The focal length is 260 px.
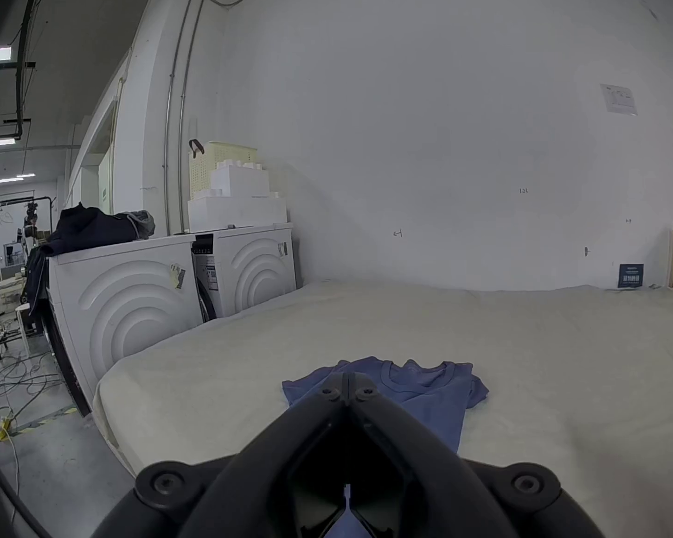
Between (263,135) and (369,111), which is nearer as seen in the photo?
(369,111)

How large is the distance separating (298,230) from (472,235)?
101.1 cm

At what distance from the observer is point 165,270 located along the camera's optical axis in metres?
0.82

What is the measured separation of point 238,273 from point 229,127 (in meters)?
1.37

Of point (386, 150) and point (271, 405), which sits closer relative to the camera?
point (271, 405)

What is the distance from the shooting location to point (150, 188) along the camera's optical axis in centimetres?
144.3

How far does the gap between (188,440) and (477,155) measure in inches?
56.59

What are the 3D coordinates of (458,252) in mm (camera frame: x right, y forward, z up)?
(596, 1194, 77)

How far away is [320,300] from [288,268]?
1.502ft

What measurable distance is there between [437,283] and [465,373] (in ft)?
2.79

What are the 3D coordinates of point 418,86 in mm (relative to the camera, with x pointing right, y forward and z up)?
(419, 1104, 950)

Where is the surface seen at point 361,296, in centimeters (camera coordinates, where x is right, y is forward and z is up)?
(10.8, 112.7, -11.9)

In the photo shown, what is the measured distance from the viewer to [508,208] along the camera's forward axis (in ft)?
3.40

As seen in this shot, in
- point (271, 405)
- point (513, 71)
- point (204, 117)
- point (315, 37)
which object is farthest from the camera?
point (204, 117)

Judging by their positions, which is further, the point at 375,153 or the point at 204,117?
the point at 204,117

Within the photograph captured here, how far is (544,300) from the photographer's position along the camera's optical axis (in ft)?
2.70

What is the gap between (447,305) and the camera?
3.049 feet

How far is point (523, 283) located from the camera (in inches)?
41.52

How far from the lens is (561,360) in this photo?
1.453 feet

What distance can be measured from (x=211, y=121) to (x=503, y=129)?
81.95 inches

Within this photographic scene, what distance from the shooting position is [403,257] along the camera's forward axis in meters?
1.33

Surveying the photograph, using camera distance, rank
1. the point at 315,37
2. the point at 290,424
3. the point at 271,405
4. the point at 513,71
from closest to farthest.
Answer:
the point at 290,424, the point at 271,405, the point at 513,71, the point at 315,37

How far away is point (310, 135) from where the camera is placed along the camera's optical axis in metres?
1.46
